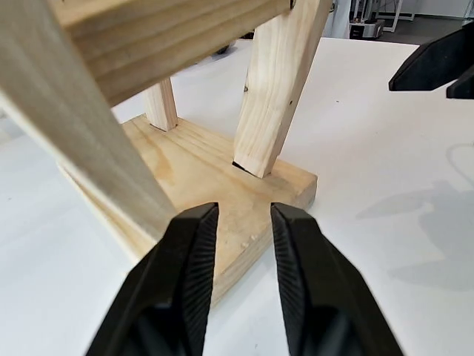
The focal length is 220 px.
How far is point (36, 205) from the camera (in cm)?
21.8
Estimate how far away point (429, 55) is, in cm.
14.8
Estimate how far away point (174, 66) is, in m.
0.090
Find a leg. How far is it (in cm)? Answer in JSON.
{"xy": [285, 41], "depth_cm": 12.8}
